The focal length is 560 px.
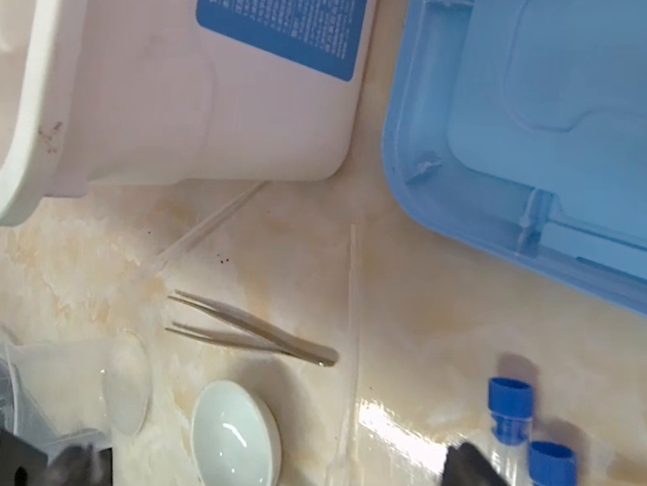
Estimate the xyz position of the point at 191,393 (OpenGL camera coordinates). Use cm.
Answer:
(-8.6, -8.7, -36.3)

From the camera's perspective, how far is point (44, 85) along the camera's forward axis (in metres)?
0.131

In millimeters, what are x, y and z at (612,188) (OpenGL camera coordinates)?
(100, 19, -206)

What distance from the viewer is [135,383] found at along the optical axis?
0.403 metres

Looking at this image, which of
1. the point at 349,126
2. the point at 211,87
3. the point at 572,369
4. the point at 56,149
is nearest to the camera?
the point at 56,149

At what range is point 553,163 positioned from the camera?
8.58 inches

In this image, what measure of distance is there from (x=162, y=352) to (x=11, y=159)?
0.258 metres

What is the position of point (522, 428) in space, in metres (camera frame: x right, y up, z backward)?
(0.072, -0.062, -0.227)

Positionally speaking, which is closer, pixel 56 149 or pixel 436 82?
pixel 56 149

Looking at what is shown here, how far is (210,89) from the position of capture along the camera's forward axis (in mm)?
192

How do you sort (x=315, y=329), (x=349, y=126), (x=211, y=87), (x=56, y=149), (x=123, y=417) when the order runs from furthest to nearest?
(x=123, y=417)
(x=315, y=329)
(x=349, y=126)
(x=211, y=87)
(x=56, y=149)

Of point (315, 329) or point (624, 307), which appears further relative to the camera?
point (315, 329)

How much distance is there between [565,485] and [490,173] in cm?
10.6

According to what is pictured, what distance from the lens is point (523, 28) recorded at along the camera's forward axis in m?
0.223

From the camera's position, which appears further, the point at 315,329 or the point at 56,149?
the point at 315,329

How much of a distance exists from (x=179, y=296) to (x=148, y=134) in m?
0.211

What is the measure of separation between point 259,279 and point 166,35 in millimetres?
175

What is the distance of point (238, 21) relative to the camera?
0.196 meters

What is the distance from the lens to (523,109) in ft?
0.736

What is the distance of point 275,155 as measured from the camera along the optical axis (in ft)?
0.776

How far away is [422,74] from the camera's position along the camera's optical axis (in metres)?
0.251

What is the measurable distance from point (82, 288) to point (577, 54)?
0.398 m

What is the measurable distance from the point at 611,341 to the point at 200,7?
18.1 cm
